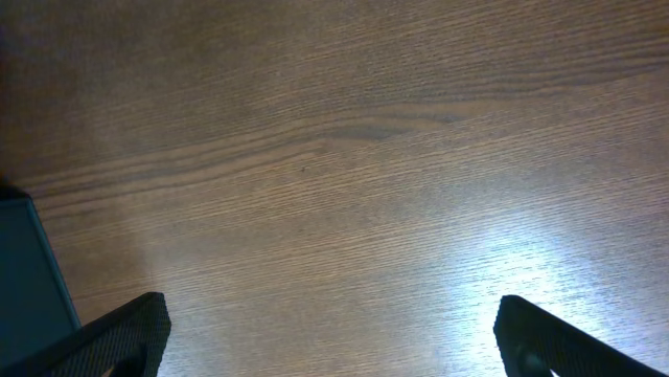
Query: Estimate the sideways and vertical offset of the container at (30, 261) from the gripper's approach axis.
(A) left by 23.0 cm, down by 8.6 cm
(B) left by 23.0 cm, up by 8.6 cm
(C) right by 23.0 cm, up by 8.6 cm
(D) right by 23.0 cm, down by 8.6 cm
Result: A
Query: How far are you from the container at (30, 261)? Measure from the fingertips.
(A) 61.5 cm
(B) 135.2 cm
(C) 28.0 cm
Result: C
